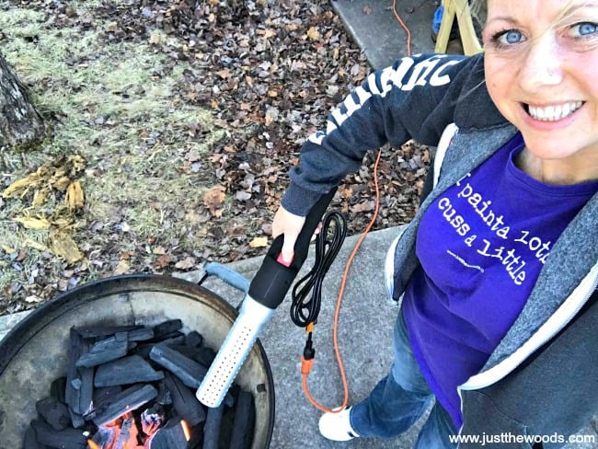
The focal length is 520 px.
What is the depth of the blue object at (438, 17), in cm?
383.1
